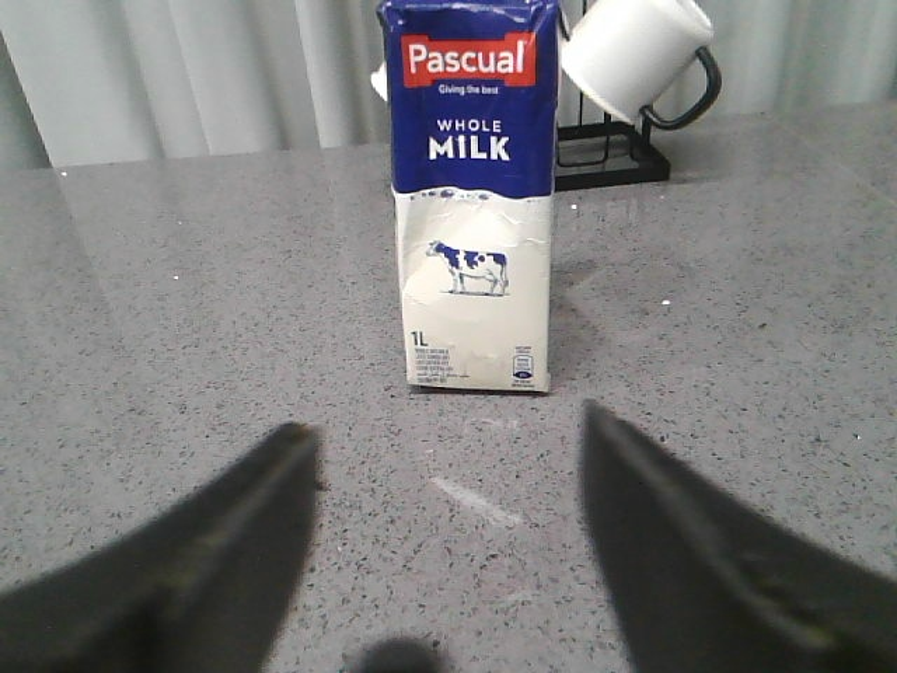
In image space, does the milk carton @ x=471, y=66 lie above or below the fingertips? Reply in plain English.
In the photo, the milk carton @ x=471, y=66 is above the fingertips.
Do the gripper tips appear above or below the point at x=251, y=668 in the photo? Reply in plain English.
The gripper tips appear above the point at x=251, y=668 in the photo.
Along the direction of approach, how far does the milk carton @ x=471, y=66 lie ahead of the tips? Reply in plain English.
The along-axis distance from the fingertips to the milk carton @ x=471, y=66 works out to 20 cm.
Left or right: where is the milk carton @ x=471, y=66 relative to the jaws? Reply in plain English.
To grasp the milk carton @ x=471, y=66, the jaws have to slide right.
